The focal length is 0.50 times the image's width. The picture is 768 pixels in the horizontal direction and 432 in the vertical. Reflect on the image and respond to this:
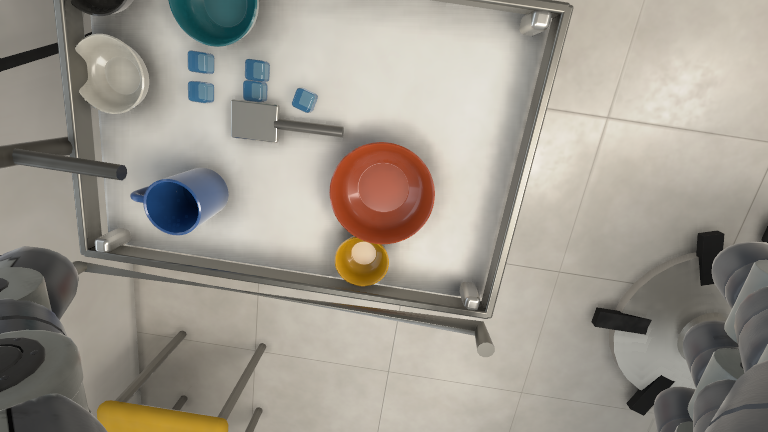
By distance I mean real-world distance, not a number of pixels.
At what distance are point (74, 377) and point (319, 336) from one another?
67.74 inches

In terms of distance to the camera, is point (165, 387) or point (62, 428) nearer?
point (62, 428)

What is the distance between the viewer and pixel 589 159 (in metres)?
1.426

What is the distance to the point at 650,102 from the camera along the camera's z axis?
4.449 feet

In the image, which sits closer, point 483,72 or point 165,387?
point 483,72

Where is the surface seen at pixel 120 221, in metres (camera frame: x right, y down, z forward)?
(-0.434, 0.009, 0.651)

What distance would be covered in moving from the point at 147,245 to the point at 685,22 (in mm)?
1648

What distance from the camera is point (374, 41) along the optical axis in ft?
1.789

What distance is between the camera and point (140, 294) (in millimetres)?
1707

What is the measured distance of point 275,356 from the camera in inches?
69.54

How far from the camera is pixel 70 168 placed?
47.7 cm

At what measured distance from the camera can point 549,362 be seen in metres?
1.696

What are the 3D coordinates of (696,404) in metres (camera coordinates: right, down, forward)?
(0.089, 0.053, 0.112)

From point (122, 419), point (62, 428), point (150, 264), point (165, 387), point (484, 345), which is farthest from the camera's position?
point (165, 387)

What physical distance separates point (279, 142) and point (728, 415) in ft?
1.944

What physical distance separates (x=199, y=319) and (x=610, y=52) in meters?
1.901

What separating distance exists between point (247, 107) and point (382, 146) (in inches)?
8.06

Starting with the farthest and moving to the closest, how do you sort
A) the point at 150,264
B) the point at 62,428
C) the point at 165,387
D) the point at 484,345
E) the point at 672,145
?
1. the point at 165,387
2. the point at 672,145
3. the point at 150,264
4. the point at 484,345
5. the point at 62,428

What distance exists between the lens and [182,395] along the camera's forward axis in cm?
186.4

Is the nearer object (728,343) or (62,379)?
(62,379)

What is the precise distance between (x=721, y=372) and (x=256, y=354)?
1771 millimetres

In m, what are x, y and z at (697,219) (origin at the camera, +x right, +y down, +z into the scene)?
(1.169, 0.013, 1.471)

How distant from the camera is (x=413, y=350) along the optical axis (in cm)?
171.6
